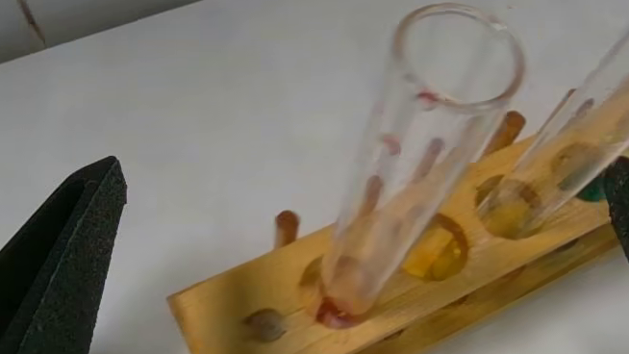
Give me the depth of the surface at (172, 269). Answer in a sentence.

The photo places the surface at (172, 269) at a depth of 10.5 inches.

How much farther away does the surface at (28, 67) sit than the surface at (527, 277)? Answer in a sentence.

The surface at (28, 67) is farther from the camera than the surface at (527, 277) by 2.2 inches.

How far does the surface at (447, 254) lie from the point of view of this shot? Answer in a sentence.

The estimated depth of the surface at (447, 254) from the camera is 7.3 inches.

